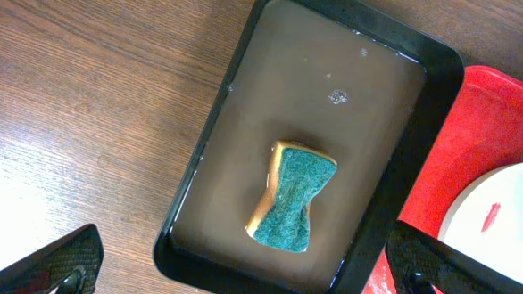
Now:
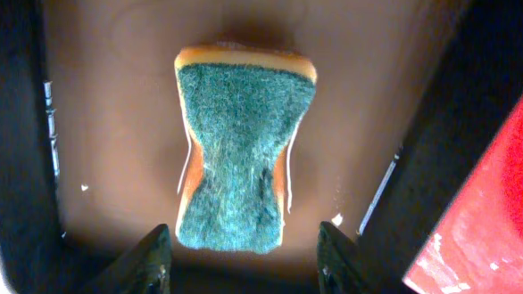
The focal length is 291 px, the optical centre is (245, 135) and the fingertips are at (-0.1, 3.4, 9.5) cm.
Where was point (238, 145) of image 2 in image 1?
[302, 186]
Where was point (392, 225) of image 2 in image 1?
[357, 258]
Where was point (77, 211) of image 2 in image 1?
[187, 218]
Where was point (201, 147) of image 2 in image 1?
[278, 187]
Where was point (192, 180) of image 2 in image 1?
[267, 204]
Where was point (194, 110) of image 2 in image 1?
[285, 167]
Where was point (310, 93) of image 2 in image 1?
[334, 169]
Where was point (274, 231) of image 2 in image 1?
[306, 238]
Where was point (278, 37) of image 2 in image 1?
[318, 144]
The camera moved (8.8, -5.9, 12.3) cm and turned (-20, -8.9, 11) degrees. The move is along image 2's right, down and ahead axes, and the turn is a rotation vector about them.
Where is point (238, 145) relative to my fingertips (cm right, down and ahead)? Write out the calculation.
Match in image 1: (302, 186)
Lens distortion: small
With the camera's turn undone = (302, 186) rotated by (20, 8.9, -11) degrees = (351, 67)
Parallax in x = 351 - 238 = 113 px
Pixels from centre = 351 - 245 = 106 px
Depth = (focal length · move right - pixels from centre · move ahead) / parallax = (291 · 8.8 - 106 · 12.3) / 113 = (2560.8 - 1303.8) / 113 = 1257 / 113 = 11.1 cm
Right of the camera = (x - centre x) · depth / focal length = (238 - 245) · 11.1 / 291 = -0.3 cm
Down from the camera = (y - centre y) · depth / focal length = (145 - 135) · 11.1 / 291 = 0.4 cm
Offset = (right, down, depth) - fingertips = (-0.3, 0.4, 11.1) - (-0.1, 3.4, 9.5) = (-0.2, -3.0, 1.6) cm
Is that point where the fingertips would close? no
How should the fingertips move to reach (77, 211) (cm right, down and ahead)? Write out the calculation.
Match in image 1: (187, 218)
Lens distortion: small
With the camera's turn undone = (187, 218) rotated by (20, 8.9, -11) degrees = (241, 119)
Parallax in x = 241 - 77 = 164 px
Pixels from centre = 241 - 245 = -4 px
Depth = (focal length · move right - pixels from centre · move ahead) / parallax = (291 · 8.8 - (-4) · 12.3) / 164 = (2560.8 - (-49.2)) / 164 = 2610 / 164 = 15.9 cm
Right of the camera = (x - centre x) · depth / focal length = (77 - 245) · 15.9 / 291 = -9.2 cm
Down from the camera = (y - centre y) · depth / focal length = (211 - 135) · 15.9 / 291 = 4.2 cm
Offset = (right, down, depth) - fingertips = (-9.2, 4.2, 15.9) - (-0.1, 3.4, 9.5) = (-9.1, 0.8, 6.4) cm
Is that point where the fingertips would close? no
